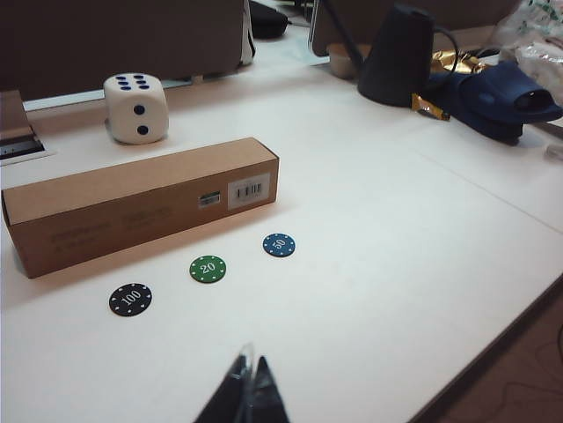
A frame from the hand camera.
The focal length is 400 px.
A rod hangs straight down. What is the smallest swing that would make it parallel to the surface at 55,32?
3 degrees
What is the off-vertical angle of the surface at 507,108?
3 degrees
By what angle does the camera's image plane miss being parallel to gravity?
38 degrees
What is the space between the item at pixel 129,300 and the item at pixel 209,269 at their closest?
4.4 cm
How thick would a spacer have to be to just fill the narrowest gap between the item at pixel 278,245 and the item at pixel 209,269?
5.1 cm
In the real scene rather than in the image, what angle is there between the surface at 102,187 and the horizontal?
1 degree
